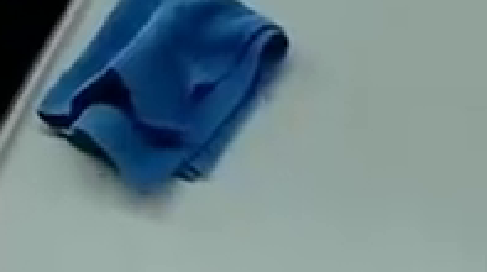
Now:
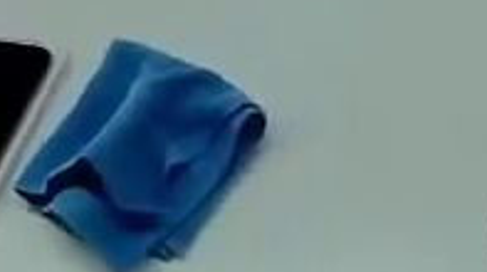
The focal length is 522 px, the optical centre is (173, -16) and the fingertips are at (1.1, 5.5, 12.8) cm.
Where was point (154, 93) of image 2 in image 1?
[178, 16]
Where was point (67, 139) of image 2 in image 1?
[93, 59]
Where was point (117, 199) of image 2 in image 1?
[142, 115]
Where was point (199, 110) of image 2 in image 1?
[221, 34]
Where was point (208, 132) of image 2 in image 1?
[232, 54]
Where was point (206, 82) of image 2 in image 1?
[227, 9]
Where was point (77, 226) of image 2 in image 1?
[103, 141]
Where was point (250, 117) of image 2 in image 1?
[272, 38]
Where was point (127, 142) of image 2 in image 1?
[152, 61]
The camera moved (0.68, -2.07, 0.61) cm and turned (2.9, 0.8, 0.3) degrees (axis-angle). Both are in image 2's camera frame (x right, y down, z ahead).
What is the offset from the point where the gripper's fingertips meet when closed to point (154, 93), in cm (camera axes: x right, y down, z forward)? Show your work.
Same point in image 1: (178, 16)
Lens distortion: small
With the camera's turn undone = (178, 16) rotated by (-2.9, -0.8, -0.3) degrees = (171, 43)
Shift in y = 43 − 93 = -50 px
Pixels from centre = 43 − (-16) = 59 px
Depth = (focal length × move down − pixels from centre × move ahead) ÷ shift = (522 × (-2.07) − 59 × 0.61) ÷ (-50) = (-1080.54 − 35.99) ÷ (-50) = -1116.53 ÷ (-50) = 22.3 cm
Right of the camera = (x − centre x) × depth ÷ focal length = (154 − 173) × 22.3 ÷ 522 = -0.8 cm
Down from the camera = (y − centre y) × depth ÷ focal length = (93 − (-16)) × 22.3 ÷ 522 = 4.7 cm
Offset = (right, down, depth) − fingertips = (-0.8, 4.7, 22.3) − (1.1, 5.5, 12.8) = (-1.9, -0.8, 9.5) cm
Would the fingertips close on that exact spot? no
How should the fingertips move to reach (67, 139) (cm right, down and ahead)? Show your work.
Same point in image 1: (93, 59)
Lens distortion: too large to triangulate
Depth by eye ≈ 22.5 cm
Right of the camera ≈ -4.8 cm
Down from the camera ≈ 7.0 cm
Offset = (right, down, depth) − fingertips = (-4.8, 7.0, 22.5) − (1.1, 5.5, 12.8) = (-5.9, 1.5, 9.7) cm
Would the fingertips close on that exact spot? no
